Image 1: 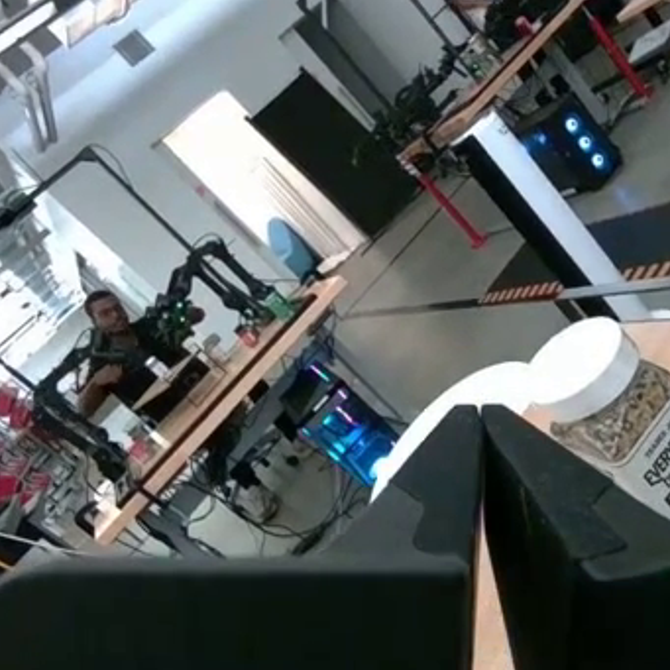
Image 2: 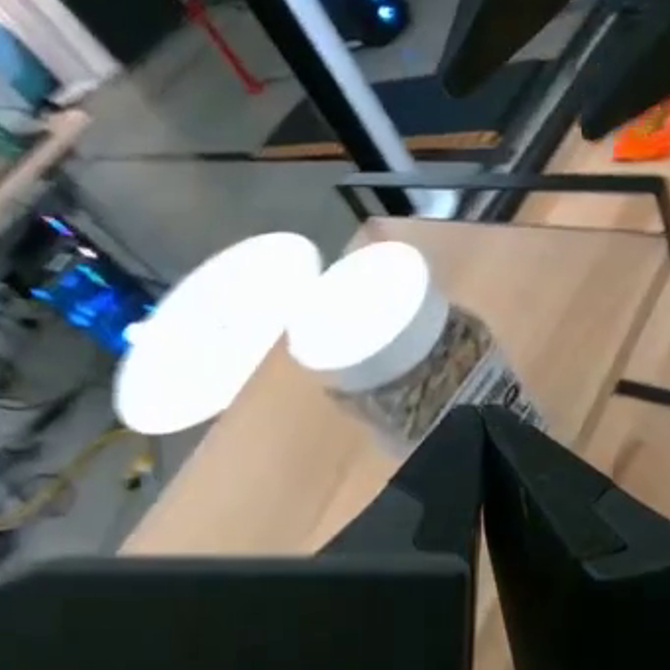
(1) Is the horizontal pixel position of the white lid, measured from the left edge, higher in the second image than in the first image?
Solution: no
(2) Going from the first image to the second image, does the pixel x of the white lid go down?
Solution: yes
